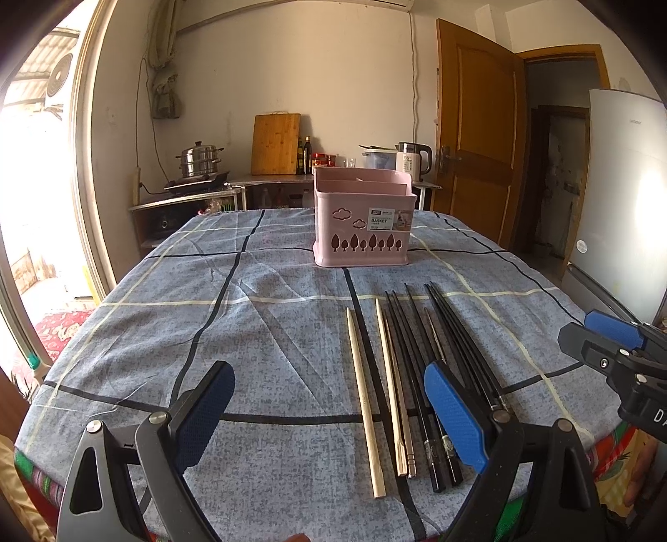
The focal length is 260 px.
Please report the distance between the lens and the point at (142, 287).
~31.2 cm
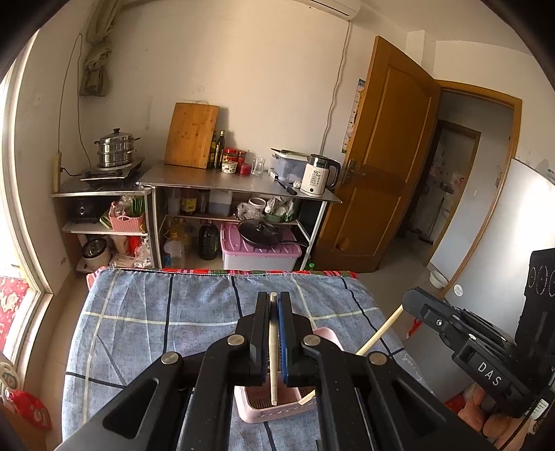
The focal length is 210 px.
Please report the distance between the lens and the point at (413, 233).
~306.6 cm
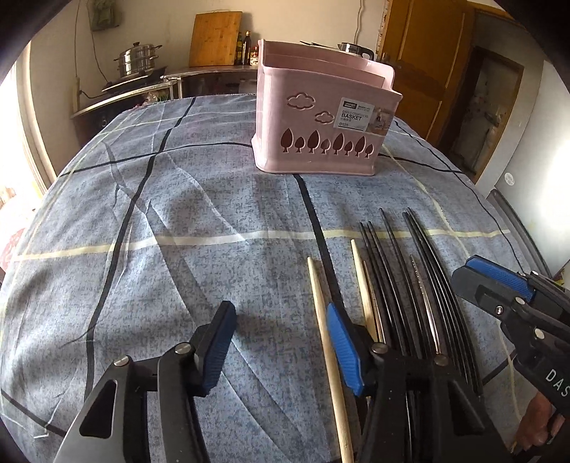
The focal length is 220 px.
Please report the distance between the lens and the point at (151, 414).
~7.7 cm
